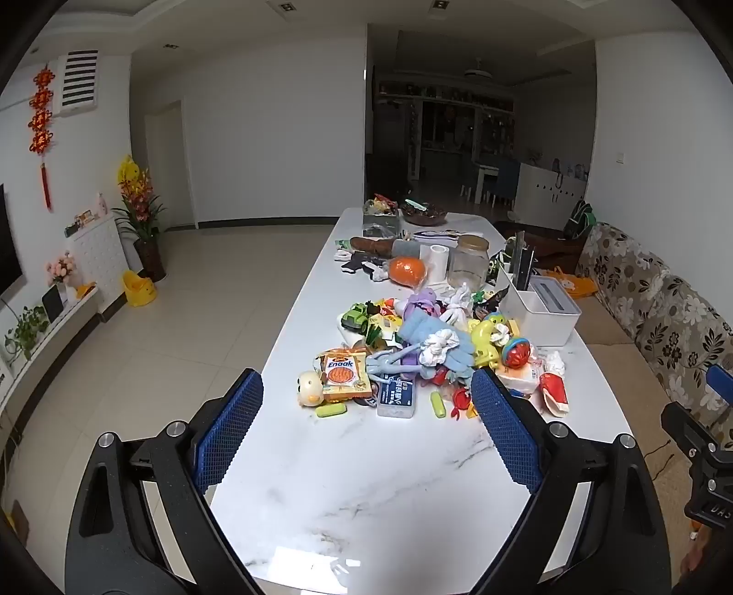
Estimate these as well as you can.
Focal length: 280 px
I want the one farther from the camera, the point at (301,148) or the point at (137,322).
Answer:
The point at (301,148).
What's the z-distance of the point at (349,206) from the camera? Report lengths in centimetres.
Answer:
327 centimetres.
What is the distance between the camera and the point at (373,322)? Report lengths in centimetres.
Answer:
56 centimetres.
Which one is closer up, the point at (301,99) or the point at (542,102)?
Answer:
The point at (301,99).
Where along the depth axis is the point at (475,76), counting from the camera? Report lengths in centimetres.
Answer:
331 centimetres.
